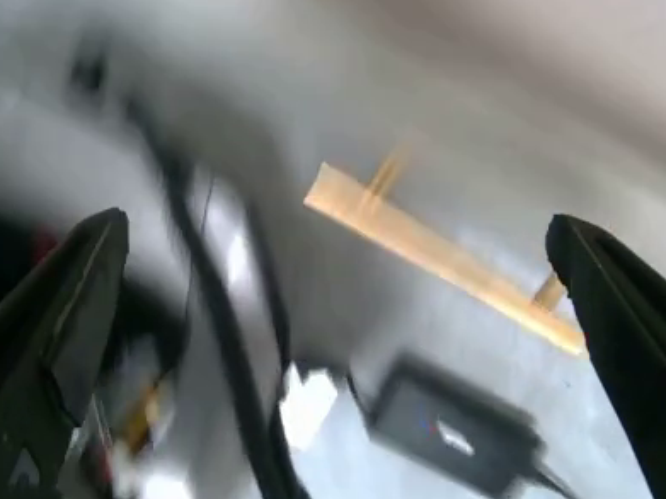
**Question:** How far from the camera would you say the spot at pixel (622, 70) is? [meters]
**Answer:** 0.36 meters

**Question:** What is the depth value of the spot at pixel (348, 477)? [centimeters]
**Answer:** 68 centimeters

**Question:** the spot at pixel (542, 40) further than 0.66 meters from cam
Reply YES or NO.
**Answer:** NO

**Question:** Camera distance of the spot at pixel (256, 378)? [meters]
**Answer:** 0.45 meters

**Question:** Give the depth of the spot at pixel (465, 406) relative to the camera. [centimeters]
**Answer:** 68 centimeters

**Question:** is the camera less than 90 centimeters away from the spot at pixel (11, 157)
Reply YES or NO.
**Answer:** YES

